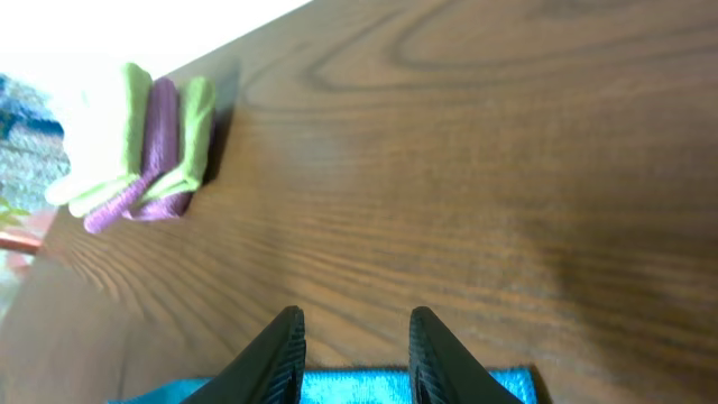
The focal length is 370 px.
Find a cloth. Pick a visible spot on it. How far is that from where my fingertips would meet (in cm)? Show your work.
Where the fingertips would meet: pixel (355, 334), depth ≈ 9.5 cm
Cloth: pixel (103, 127), depth ≈ 35.8 cm
Forward = object depth - fingertip depth = 35.8 - 9.5 = 26.3 cm
Right of the fingertips ≈ -25.0 cm
Down from the fingertips ≈ -10.7 cm
Total distance = sqrt(forward^2 + right^2 + down^2) = sqrt(26.3^2 + (-25.0)^2 + (-10.7)^2) = 37.8 cm
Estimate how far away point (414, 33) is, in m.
0.256
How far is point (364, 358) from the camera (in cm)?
18.5
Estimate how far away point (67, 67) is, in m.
0.827
